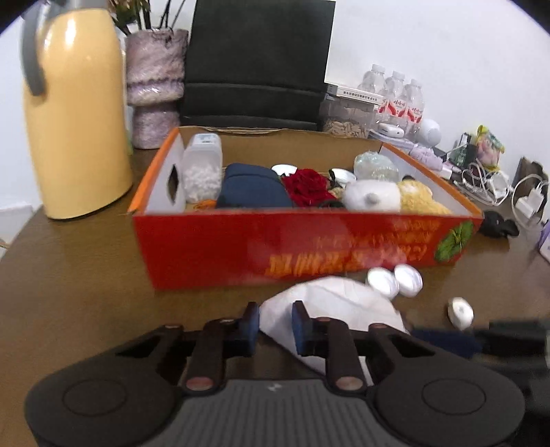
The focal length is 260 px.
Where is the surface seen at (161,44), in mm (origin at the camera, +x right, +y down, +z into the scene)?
(-193, -342, 293)

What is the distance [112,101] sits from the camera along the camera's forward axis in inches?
8.15

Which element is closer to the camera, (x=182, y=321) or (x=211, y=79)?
(x=182, y=321)

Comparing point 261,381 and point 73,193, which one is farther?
point 73,193

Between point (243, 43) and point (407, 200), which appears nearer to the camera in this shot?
point (407, 200)

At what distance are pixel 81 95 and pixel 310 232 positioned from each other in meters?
0.262

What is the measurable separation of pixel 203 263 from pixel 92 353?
103 millimetres

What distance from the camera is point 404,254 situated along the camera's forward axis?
0.686ft

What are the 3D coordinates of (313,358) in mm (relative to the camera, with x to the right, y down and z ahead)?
(23, 68, 145)

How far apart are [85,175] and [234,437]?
29.3 centimetres

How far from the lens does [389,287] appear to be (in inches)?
7.76

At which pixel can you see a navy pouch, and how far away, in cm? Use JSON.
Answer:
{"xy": [251, 189], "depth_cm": 23.2}

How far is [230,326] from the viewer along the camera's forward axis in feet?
0.323

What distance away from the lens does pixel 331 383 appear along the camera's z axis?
0.195ft

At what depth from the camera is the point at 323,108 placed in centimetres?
44.0

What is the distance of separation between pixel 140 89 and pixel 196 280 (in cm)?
38.3

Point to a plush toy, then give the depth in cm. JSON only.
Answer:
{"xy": [388, 198], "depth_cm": 25.2}

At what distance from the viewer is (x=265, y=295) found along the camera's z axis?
0.619ft

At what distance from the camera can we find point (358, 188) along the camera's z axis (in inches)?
10.28

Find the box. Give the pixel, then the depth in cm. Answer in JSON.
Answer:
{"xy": [309, 244], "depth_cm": 17.3}
